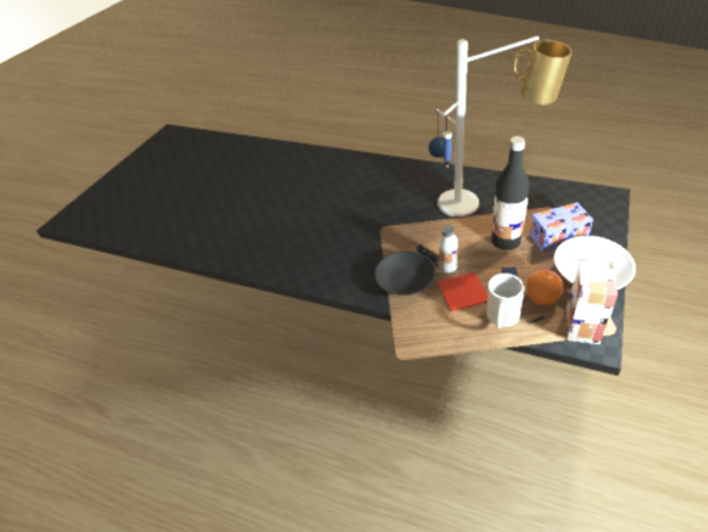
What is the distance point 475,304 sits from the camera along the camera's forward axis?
117.7cm

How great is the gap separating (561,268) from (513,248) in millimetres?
136

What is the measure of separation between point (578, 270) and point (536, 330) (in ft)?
0.541

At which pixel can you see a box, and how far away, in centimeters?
[591,300], 97.8 centimeters

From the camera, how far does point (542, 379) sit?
177.7cm

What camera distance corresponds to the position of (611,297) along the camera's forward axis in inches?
37.71

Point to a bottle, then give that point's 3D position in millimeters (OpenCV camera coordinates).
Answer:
(447, 250), at (226, -38, 1208)

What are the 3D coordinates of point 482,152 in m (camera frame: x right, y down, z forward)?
(0.714, -0.626, 2.782)

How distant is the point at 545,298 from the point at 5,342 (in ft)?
7.129

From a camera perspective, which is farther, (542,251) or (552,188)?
(552,188)

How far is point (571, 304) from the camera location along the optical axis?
1.081 meters

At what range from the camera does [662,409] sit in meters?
1.641

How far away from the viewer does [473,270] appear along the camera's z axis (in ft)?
4.118

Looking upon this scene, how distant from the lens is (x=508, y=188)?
1.159m

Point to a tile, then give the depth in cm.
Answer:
(463, 291), 120.5 cm

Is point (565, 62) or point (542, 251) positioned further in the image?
point (542, 251)

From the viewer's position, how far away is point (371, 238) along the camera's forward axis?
54.41 inches

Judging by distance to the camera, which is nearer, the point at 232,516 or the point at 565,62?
the point at 565,62

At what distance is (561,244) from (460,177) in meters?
0.314

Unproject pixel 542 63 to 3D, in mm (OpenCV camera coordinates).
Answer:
(418, -447, 1099)
